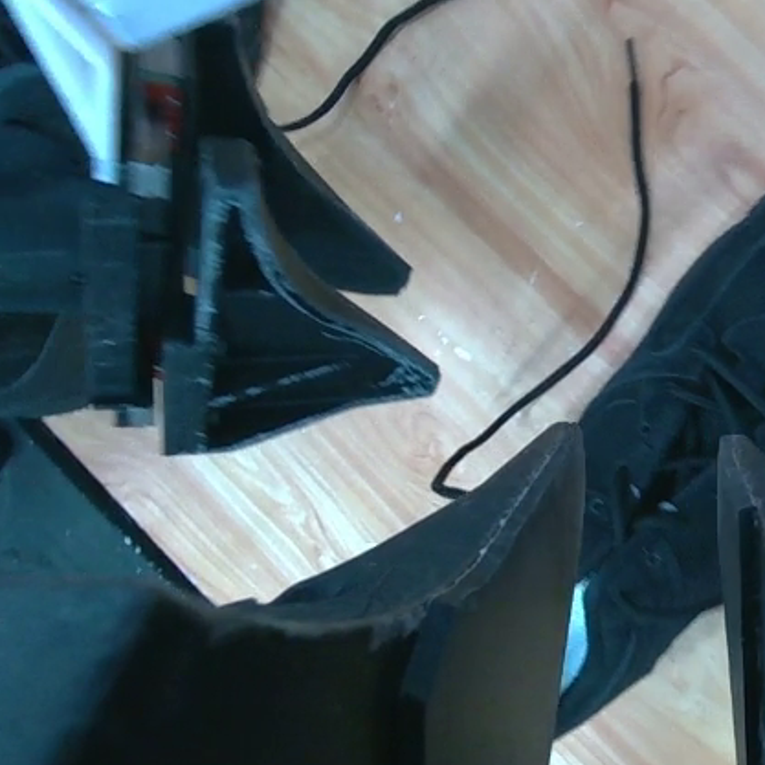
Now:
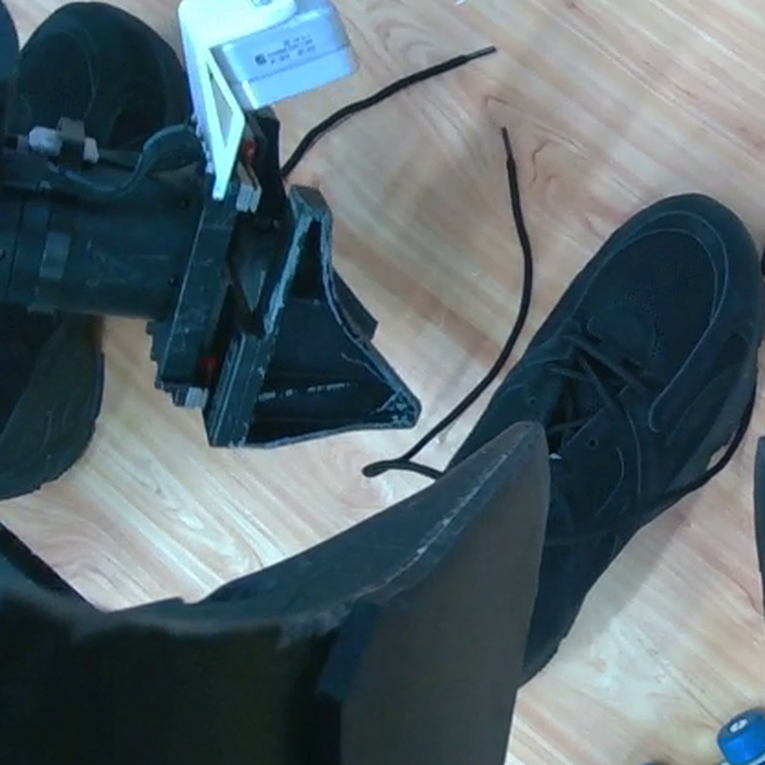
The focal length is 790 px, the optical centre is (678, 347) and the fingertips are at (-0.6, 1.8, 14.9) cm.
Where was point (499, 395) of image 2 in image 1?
[603, 403]
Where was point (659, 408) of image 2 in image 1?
out of view
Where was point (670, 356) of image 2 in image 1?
out of view
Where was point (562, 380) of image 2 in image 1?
[684, 407]
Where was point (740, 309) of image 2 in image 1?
out of view
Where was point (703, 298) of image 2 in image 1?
out of view
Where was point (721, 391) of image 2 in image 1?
out of view
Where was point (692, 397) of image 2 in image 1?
out of view
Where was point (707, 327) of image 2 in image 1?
out of view
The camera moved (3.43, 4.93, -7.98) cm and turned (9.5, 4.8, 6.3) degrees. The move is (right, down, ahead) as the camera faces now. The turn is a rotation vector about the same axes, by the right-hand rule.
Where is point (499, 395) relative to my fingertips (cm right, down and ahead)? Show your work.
In image 1: (603, 403)
Lens distortion: small
Corrected for the turn = (603, 403) rotated by (-9.5, -4.8, -6.3) degrees = (547, 551)
Shift in y = 551 − 395 = 156 px
Pixels from centre = 551 − 347 = 204 px
Depth = (focal length × move down − pixels from centre × move ahead) / shift = (790 × 4.93 − 204 × (-7.98)) / 156 = (3894.7 − (-1627.92)) / 156 = 5522.62 / 156 = 35.4 cm
Right of the camera = (x − centre x) × depth / focal length = (499 − 678) × 35.4 / 790 = -8.0 cm
Down from the camera = (y − centre y) × depth / focal length = (395 − 347) × 35.4 / 790 = 2.2 cm
Offset = (right, down, depth) − fingertips = (-8.0, 2.2, 35.4) − (-0.6, 1.8, 14.9) = (-7.4, 0.4, 20.5) cm
Between the fingers? no
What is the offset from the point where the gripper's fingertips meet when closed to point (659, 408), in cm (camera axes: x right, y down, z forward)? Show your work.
In image 1: out of view, so can't triangulate
Depth by eye ≈ 34.4 cm
Right of the camera = (x − centre x) × depth / focal length = (659 − 678) × 34.4 / 790 = -0.8 cm
Down from the camera = (y − centre y) × depth / focal length = (408 − 347) × 34.4 / 790 = 2.7 cm
Offset = (right, down, depth) − fingertips = (-0.8, 2.7, 34.4) − (-0.6, 1.8, 14.9) = (-0.2, 0.9, 19.5) cm
Between the fingers? no
